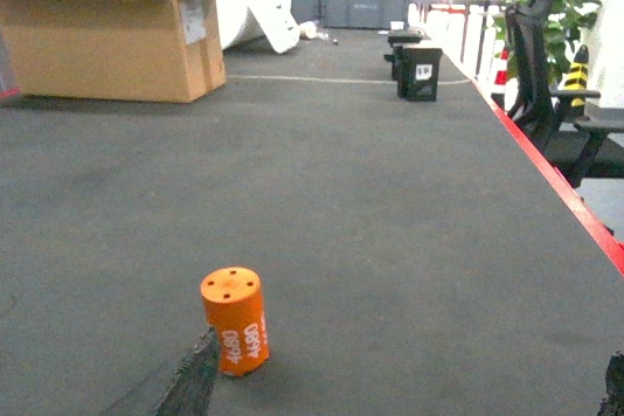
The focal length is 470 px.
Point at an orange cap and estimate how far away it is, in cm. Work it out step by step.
Pixel: (235, 321)
Endpoints: (226, 268), (250, 371)
Size in pixels = √((250 − 226)² + (371 − 268)²) = 106 px
Physical size ≈ 8.7 cm
Distance from the camera = focal length × physical size ÷ size in pixels = 470 × 8.7 ÷ 106 = 38.6 cm
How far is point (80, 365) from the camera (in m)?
0.393
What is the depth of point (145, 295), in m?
0.478
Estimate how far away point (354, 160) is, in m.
0.846
